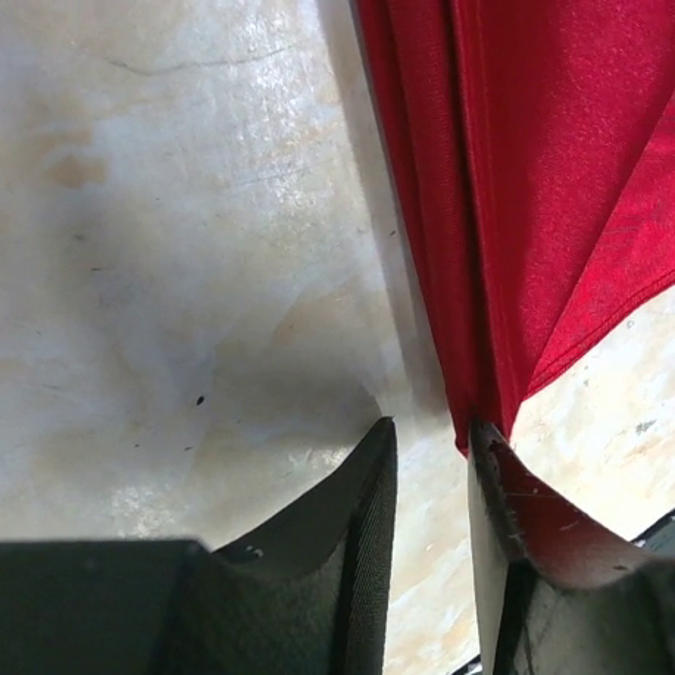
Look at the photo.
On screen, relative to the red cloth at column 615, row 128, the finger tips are lower.
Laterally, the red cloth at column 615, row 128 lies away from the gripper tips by 4.2 centimetres right.
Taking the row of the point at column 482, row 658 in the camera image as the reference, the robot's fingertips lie above it.
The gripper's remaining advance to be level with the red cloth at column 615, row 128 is 5.2 centimetres.
